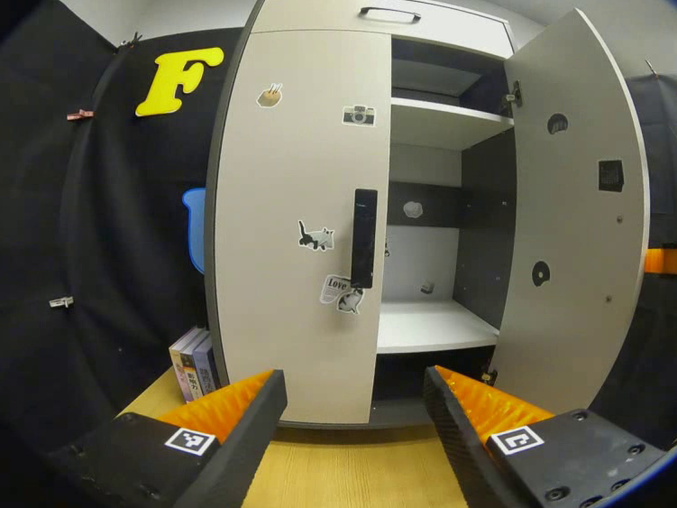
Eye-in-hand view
What's the depth of the books at (194, 362) in this frame? [inches] A rough figure will do.
Answer: About 22 inches.
The spot at (153, 355) is how far from the camera? [inches] A rough figure will do.
Answer: About 34 inches.
Range to the spot at (451, 200)? [inches] A rough figure will do.
Answer: About 28 inches.
In three-dimensional space, how far apart are the spot at (401, 404) and the books at (194, 362)? [inches] A rough figure will do.
Answer: About 19 inches.
depth from camera for the spot at (367, 55)
[inches] A rough figure will do.
Answer: About 15 inches.
Which would the camera see as farther away: the spot at (386, 347) or the spot at (207, 343)?
Answer: The spot at (207, 343).
